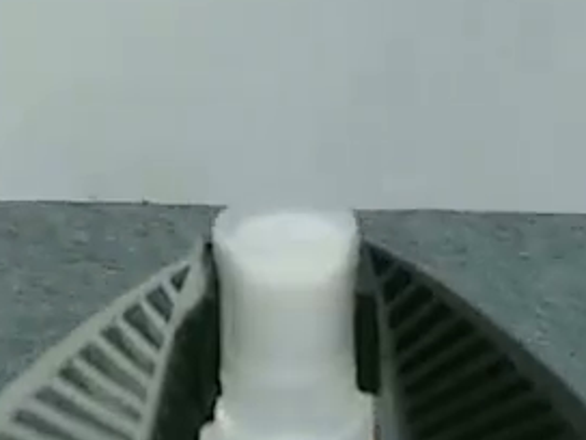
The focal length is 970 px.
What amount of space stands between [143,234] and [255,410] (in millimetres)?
359

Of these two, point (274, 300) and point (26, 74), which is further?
point (26, 74)

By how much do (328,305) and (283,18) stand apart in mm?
388

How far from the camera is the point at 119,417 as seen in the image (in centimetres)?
9.6

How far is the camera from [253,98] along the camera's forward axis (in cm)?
52.5

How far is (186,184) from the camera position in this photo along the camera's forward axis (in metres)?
0.551

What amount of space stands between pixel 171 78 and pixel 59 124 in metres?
0.062

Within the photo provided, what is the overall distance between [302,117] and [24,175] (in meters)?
0.151

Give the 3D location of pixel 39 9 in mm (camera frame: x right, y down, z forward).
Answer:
(-122, -101, 468)

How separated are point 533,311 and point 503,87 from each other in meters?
0.136

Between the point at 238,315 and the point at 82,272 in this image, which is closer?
the point at 238,315

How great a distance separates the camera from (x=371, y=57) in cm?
52.5

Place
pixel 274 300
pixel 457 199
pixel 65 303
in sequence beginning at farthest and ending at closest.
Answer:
pixel 457 199 → pixel 65 303 → pixel 274 300

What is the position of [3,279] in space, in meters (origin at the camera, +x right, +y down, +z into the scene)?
(-0.129, 0.026, 0.447)

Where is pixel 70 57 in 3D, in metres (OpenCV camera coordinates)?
(-0.111, -0.081, 0.487)

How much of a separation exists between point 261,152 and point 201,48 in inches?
3.02

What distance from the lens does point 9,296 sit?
440mm

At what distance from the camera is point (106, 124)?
515mm

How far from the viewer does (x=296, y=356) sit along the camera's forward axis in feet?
0.429

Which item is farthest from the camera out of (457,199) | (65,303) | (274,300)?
(457,199)

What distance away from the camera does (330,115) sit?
21.38 inches

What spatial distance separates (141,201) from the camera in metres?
0.551

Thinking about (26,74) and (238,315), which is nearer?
(238,315)
